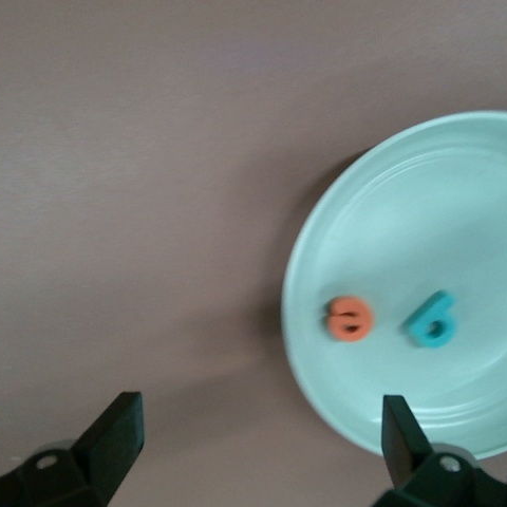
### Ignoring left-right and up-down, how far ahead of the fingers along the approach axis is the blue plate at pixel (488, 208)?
0.072 metres

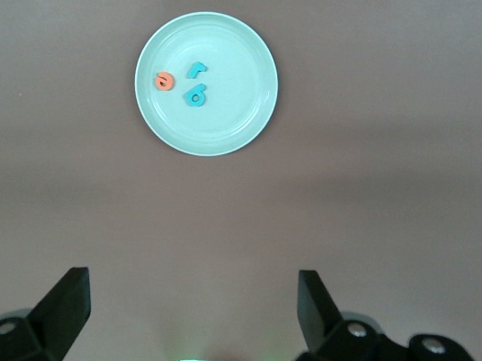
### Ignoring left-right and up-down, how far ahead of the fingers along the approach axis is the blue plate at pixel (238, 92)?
0.363 metres

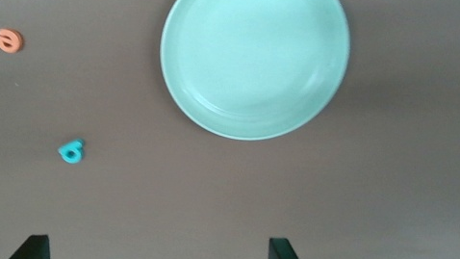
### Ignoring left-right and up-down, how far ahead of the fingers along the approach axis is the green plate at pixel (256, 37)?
0.259 metres

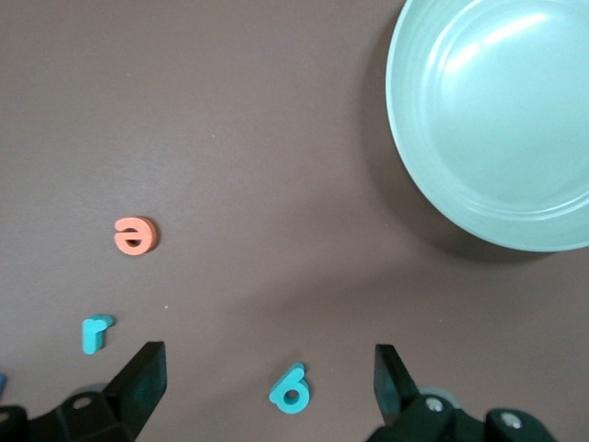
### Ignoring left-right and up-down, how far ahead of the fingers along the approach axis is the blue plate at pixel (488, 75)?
0.079 metres

